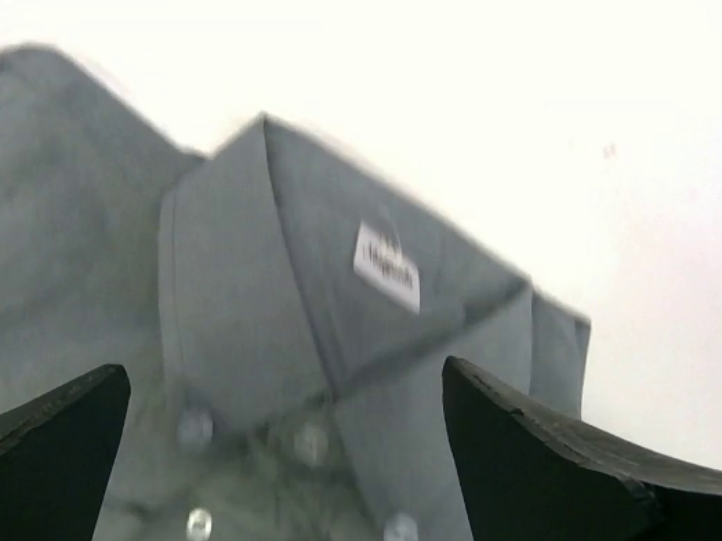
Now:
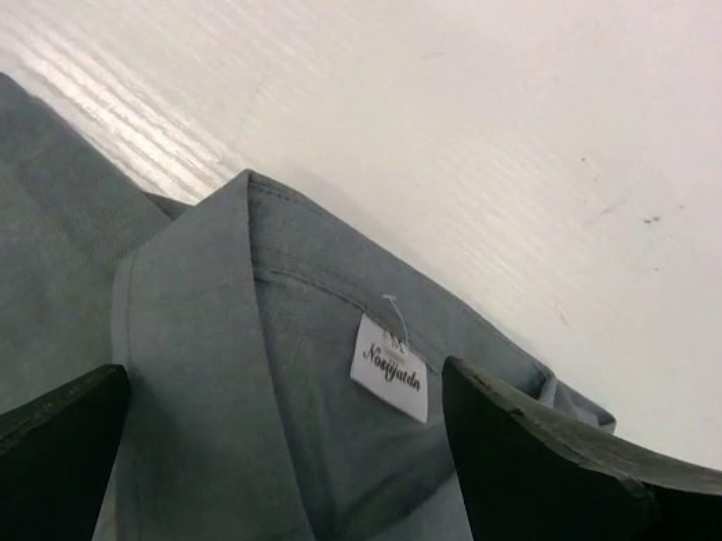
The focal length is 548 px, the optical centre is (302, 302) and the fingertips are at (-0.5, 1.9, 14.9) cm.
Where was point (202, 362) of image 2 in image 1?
[233, 271]
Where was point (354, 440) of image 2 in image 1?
[358, 318]
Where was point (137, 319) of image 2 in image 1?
[179, 243]
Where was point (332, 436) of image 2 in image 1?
[340, 315]
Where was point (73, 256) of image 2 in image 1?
[128, 194]
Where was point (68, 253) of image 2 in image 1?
[124, 192]
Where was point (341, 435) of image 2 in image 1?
[348, 314]
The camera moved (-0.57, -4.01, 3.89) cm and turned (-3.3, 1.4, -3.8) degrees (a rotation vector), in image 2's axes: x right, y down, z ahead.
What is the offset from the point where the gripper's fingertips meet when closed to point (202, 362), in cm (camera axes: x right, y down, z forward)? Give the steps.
In image 1: (233, 271)
Lens distortion: small
Without the rotation = (233, 271) rotated by (3.3, -1.4, 3.8) degrees = (222, 234)
Shift in y = 234 − 362 = -128 px
Pixels from centre = 234 − 302 = -68 px
Depth = (focal length × move down − pixels from centre × move ahead) / shift = (548 × (-4.01) − (-68) × 3.89) / (-128) = (-2197.48 − (-264.52)) / (-128) = -1932.96 / (-128) = 15.1 cm
Right of the camera = (x − centre x) × depth / focal length = (202 − 302) × 15.1 / 548 = -2.8 cm
Down from the camera = (y − centre y) × depth / focal length = (362 − 302) × 15.1 / 548 = 1.7 cm
Offset = (right, down, depth) − fingertips = (-2.8, 1.7, 15.1) − (-0.5, 1.9, 14.9) = (-2.3, -0.2, 0.2) cm
If I closed now, would that point be between the fingertips? maybe
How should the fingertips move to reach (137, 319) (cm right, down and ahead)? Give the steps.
In image 1: (179, 243)
Lens distortion: small
Without the rotation = (179, 243) rotated by (3.3, -1.4, 3.8) degrees = (169, 202)
Shift in y = 202 − 319 = -117 px
Pixels from centre = 202 − 302 = -100 px
Depth = (focal length × move down − pixels from centre × move ahead) / shift = (548 × (-4.01) − (-100) × 3.89) / (-117) = (-2197.48 − (-389)) / (-117) = -1808.48 / (-117) = 15.5 cm
Right of the camera = (x − centre x) × depth / focal length = (137 − 302) × 15.5 / 548 = -4.7 cm
Down from the camera = (y − centre y) × depth / focal length = (319 − 302) × 15.5 / 548 = 0.5 cm
Offset = (right, down, depth) − fingertips = (-4.7, 0.5, 15.5) − (-0.5, 1.9, 14.9) = (-4.2, -1.4, 0.6) cm
If I closed now, would that point be between the fingertips? maybe
